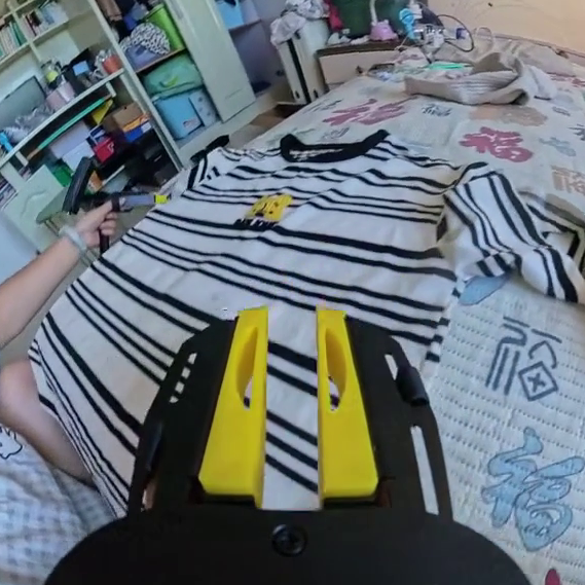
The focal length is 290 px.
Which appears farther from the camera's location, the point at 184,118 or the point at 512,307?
the point at 184,118

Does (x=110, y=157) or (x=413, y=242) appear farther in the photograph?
(x=110, y=157)

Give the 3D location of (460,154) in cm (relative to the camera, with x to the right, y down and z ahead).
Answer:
(27.6, -23.5, 40.7)

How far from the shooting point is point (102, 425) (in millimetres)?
280

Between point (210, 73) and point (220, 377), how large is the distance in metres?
2.61

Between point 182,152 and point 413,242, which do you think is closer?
point 413,242

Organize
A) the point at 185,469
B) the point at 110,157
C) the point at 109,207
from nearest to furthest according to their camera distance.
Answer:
the point at 185,469 → the point at 109,207 → the point at 110,157

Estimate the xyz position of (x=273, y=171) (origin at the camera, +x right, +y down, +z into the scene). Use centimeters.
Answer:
(-3.5, -22.8, 51.9)

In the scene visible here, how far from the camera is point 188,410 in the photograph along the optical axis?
7.3 centimetres

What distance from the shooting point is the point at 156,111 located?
1.77 m

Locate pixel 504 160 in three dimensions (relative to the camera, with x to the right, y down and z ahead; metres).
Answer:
(0.338, -0.220, 0.367)

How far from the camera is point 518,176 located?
335 millimetres

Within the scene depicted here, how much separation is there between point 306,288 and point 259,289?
58 mm

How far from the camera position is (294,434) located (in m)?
0.22

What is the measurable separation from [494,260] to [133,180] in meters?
2.64

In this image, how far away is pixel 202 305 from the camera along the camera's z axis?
348mm

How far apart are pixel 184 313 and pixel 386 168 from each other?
365 mm

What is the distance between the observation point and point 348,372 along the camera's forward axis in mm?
84

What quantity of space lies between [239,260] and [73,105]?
2106mm

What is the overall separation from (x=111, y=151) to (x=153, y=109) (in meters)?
0.51

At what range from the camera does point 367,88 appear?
77.9 centimetres

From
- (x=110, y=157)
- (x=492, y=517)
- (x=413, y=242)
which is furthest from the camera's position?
(x=110, y=157)

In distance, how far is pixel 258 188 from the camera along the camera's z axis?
49.2cm
